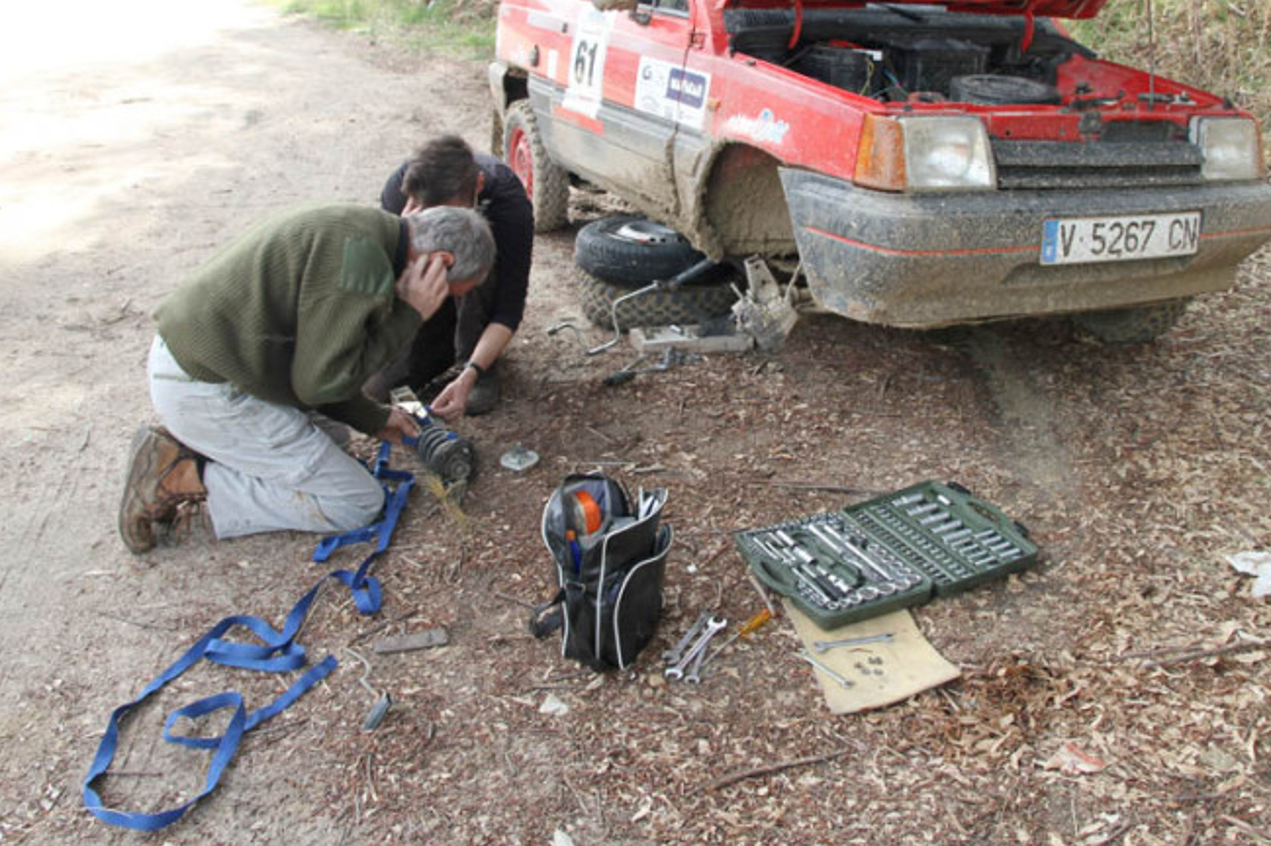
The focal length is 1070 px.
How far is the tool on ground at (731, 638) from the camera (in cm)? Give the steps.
Edges: (686, 679), (769, 610)
Real span ≈ 26.9 cm
Span in the image = √((769 - 686)² + (679 - 610)²) = 108 px
Distance from the camera = focal length × real span / span in the image = 1070 × 26.9 / 108 = 266.5 cm
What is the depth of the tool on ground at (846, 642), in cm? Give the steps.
Edges: (810, 649), (893, 638)
Real span ≈ 20.4 cm
Span in the image = √((893 - 810)² + (649 - 638)²) = 84 px
Distance from the camera = focal length × real span / span in the image = 1070 × 20.4 / 84 = 259.9 cm
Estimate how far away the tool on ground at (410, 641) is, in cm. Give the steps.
Edges: (373, 648), (448, 636)
Real span ≈ 18.6 cm
Span in the image = √((448 - 373)² + (648 - 636)²) = 76 px
Distance from the camera = focal length × real span / span in the image = 1070 × 18.6 / 76 = 261.9 cm
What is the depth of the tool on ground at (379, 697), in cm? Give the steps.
Edges: (354, 649), (371, 732)
Real span ≈ 19.0 cm
Span in the image = √((371 - 354)² + (732 - 649)²) = 85 px
Distance from the camera = focal length × real span / span in the image = 1070 × 19.0 / 85 = 239.2 cm
